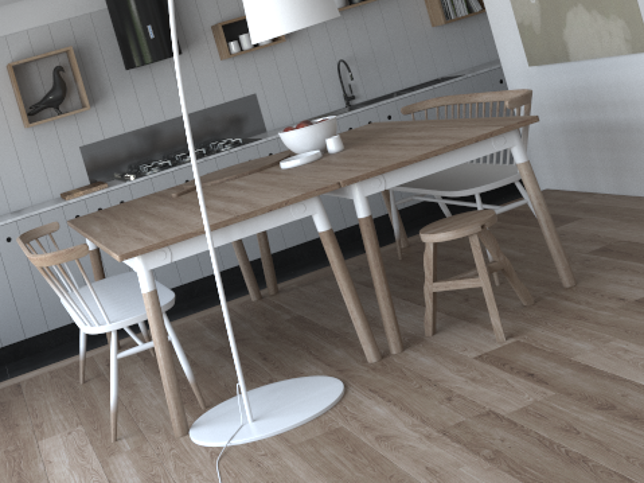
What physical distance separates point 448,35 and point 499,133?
4285 mm

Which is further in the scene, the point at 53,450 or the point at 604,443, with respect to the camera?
the point at 53,450

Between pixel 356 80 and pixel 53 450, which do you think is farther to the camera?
pixel 356 80

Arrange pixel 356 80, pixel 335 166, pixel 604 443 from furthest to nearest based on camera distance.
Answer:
1. pixel 356 80
2. pixel 335 166
3. pixel 604 443

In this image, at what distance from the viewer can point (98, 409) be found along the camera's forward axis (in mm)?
5484

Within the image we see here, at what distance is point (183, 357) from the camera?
16.4 ft

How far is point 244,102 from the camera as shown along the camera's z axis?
8695 mm

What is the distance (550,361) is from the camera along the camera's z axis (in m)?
4.34

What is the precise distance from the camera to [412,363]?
479 centimetres

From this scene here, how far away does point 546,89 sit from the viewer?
711 centimetres

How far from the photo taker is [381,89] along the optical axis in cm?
901

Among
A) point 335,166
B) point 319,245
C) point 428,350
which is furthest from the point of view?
point 319,245

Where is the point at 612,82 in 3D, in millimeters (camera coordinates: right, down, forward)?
(1570, -856, 6403)

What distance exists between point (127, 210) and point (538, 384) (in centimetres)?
270

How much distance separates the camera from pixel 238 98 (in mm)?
8682

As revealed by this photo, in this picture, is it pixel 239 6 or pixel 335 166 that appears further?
pixel 239 6

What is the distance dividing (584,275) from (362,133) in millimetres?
1676

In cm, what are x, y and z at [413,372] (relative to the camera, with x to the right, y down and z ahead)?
(35, 49, 468)

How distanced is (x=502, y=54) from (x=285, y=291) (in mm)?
2097

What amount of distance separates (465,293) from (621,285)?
0.83 m

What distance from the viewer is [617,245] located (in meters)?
5.66

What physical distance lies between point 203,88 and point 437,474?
17.7 feet

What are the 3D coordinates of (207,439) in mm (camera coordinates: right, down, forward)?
(-424, 728, 4564)
